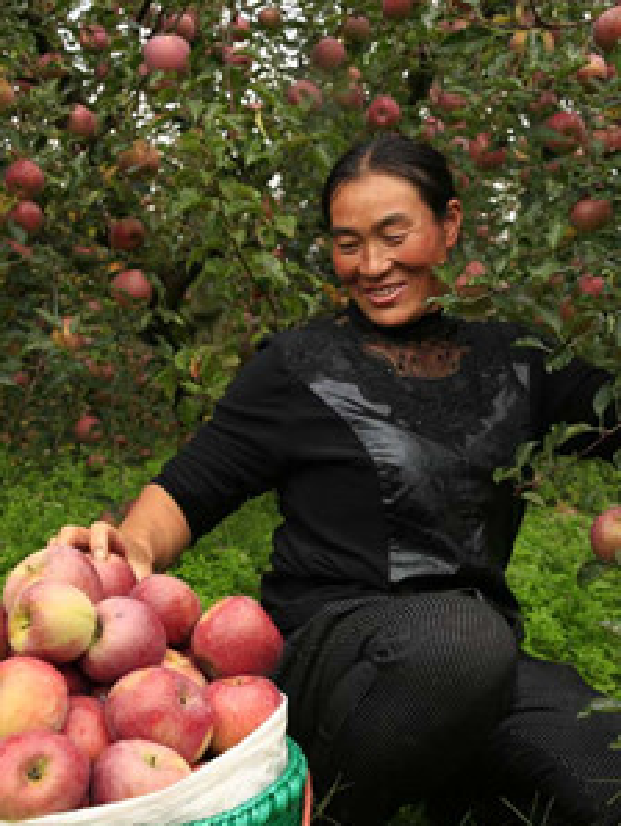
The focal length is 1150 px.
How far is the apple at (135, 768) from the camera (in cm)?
138.8
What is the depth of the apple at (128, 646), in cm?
160.4
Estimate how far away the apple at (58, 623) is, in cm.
154.3
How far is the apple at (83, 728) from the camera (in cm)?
149.2
